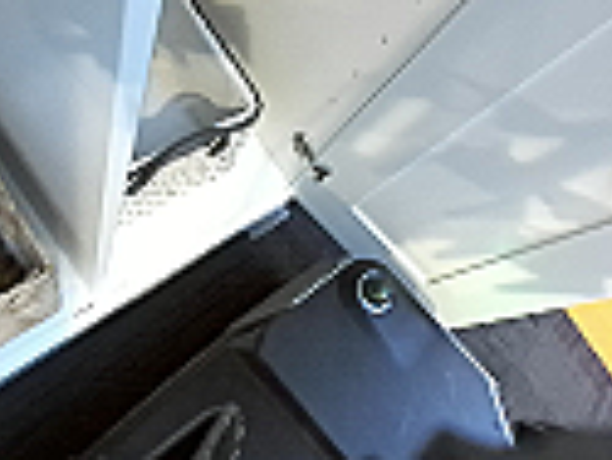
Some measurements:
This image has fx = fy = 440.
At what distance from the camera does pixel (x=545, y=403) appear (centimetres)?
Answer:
Around 107.1 centimetres
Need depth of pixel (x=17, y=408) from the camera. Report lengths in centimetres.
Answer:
Around 61.1 centimetres
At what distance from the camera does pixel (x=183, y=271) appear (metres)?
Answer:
Around 0.791 metres
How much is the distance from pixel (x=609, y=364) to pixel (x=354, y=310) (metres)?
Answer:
Around 1.007 metres
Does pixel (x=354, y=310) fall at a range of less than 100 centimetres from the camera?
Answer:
Yes
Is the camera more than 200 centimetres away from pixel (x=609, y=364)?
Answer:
No
